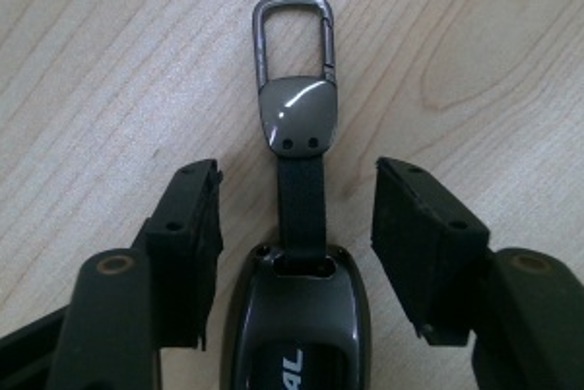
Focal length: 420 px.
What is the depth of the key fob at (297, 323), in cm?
11.2
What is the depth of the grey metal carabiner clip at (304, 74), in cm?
11.3
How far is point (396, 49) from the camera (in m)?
0.116
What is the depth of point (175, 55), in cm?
11.7
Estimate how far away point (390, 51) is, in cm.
11.6
